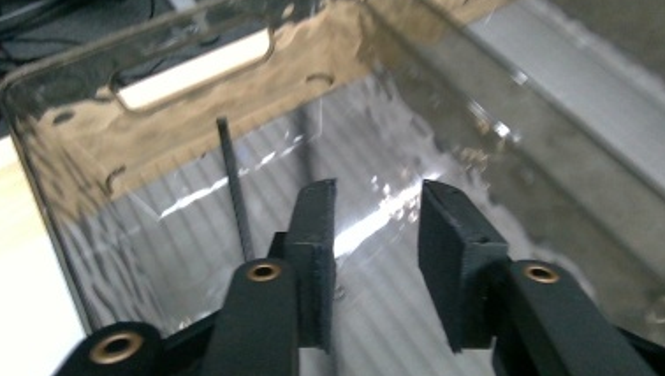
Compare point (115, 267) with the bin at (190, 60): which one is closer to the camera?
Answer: point (115, 267)
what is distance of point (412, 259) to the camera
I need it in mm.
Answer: 197 millimetres
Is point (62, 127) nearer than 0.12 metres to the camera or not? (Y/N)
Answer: N
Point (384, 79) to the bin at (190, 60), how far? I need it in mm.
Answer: 113 millimetres
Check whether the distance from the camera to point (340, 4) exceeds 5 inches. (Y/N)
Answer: Y
